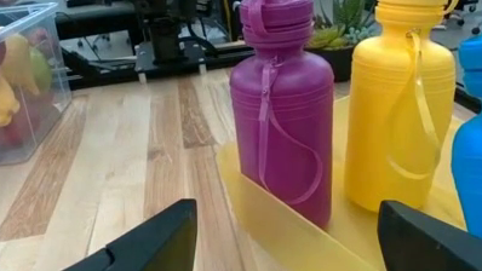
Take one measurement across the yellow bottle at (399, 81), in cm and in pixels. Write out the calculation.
Real size ≈ 7.3 cm
Edge pixels: (351, 78), (455, 85)
Size in the image = √((455 - 351)² + (85 - 78)²) = 104 px
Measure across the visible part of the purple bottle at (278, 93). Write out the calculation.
Real size ≈ 6.8 cm
Edge pixels: (231, 93), (332, 93)
Size in the image = 332 - 231 = 101 px
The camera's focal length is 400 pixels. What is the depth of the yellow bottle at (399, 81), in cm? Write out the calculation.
Distance from the camera = focal length × real size / size in the image = 400 × 7.3 / 104 = 28.1 cm
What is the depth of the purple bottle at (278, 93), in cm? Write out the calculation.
Distance from the camera = focal length × real size / size in the image = 400 × 6.8 / 101 = 26.9 cm
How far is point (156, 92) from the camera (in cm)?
64.9
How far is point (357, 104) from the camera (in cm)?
30.3
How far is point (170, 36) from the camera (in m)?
0.692
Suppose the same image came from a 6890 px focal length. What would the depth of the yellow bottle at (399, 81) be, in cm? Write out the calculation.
Distance from the camera = focal length × real size / size in the image = 6890 × 7.3 / 104 = 483.6 cm
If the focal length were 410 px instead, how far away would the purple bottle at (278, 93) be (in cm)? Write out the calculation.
Distance from the camera = focal length × real size / size in the image = 410 × 6.8 / 101 = 27.6 cm
